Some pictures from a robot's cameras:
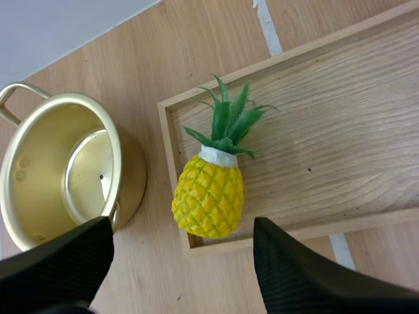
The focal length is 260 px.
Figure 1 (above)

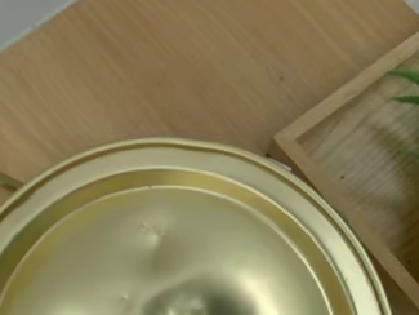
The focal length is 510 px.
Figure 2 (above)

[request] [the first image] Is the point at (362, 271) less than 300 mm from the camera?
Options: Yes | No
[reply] Yes
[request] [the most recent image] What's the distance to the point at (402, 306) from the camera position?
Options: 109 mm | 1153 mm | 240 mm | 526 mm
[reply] 240 mm
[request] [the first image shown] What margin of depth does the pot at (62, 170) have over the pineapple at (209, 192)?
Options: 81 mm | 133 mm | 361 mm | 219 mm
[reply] 133 mm
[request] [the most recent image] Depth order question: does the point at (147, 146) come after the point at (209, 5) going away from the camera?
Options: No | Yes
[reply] No
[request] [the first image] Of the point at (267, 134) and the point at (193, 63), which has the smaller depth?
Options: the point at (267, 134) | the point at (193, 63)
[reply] the point at (267, 134)
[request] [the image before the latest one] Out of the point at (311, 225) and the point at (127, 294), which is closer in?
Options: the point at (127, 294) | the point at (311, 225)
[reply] the point at (311, 225)
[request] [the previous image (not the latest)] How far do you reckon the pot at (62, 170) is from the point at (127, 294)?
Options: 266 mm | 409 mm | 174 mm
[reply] 174 mm
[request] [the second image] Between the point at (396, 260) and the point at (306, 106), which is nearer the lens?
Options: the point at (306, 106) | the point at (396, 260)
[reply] the point at (396, 260)
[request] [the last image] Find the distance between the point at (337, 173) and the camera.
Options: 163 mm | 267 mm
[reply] 267 mm
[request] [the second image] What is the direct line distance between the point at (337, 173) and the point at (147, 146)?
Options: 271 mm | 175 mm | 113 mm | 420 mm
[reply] 113 mm
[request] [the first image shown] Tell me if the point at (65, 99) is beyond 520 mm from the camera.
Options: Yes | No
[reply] No
